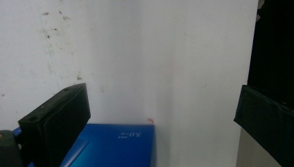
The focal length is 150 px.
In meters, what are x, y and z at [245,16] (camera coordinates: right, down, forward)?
(0.127, -0.087, 0.192)

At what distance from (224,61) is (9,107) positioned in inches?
14.80

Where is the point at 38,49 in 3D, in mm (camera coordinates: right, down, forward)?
(-171, -53, 235)

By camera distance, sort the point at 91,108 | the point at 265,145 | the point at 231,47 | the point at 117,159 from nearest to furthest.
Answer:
1. the point at 265,145
2. the point at 117,159
3. the point at 231,47
4. the point at 91,108

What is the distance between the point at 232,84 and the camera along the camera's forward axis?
22.1 centimetres

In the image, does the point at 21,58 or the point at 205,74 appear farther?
the point at 21,58

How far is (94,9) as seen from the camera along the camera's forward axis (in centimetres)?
20.8

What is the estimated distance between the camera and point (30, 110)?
273 millimetres

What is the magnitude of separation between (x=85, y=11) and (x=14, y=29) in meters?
0.118

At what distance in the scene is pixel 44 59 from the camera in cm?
23.9

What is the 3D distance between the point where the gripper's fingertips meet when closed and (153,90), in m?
0.123

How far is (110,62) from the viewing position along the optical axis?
0.229m

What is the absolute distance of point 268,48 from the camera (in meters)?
0.323

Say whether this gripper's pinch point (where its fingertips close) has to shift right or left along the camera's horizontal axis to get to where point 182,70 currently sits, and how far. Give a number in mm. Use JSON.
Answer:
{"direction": "right", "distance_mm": 43}

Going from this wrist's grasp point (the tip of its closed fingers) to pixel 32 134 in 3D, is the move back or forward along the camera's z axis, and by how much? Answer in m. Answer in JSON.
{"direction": "back", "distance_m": 0.057}

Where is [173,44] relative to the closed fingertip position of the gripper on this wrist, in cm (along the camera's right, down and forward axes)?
(2.7, -6.2, 9.8)

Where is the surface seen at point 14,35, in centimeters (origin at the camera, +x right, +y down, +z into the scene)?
(-20.5, -7.4, 23.2)

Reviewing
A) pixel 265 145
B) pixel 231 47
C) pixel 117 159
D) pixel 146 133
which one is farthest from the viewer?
pixel 146 133

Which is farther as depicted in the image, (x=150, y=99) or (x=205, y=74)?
(x=150, y=99)

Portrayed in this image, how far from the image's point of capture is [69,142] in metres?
0.074

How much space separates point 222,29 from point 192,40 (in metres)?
0.039

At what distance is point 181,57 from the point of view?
0.709ft

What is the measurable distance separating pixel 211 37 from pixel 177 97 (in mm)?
97

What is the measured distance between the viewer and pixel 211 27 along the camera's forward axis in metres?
0.200

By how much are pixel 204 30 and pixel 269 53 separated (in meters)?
0.221

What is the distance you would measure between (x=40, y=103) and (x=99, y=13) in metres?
0.192

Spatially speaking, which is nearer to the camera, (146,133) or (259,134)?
(259,134)
